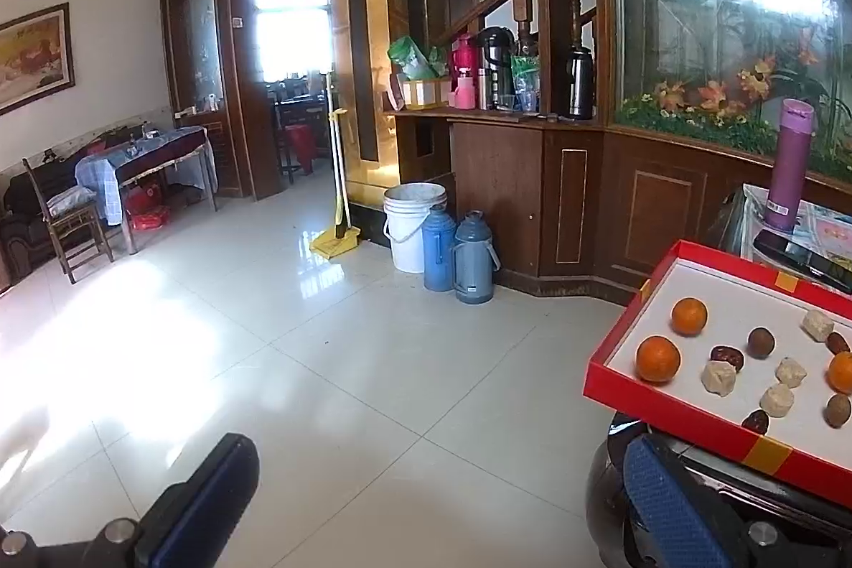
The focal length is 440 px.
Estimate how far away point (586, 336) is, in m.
1.631
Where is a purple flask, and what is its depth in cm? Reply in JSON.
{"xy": [795, 133], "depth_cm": 49.8}
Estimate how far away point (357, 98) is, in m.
2.093
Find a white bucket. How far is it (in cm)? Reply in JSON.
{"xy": [408, 204], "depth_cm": 193.6}
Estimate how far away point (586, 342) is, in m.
1.603
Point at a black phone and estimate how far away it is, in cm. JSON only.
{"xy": [775, 246], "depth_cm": 48.4}
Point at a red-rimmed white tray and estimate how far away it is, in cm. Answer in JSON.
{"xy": [791, 454], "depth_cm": 18.7}
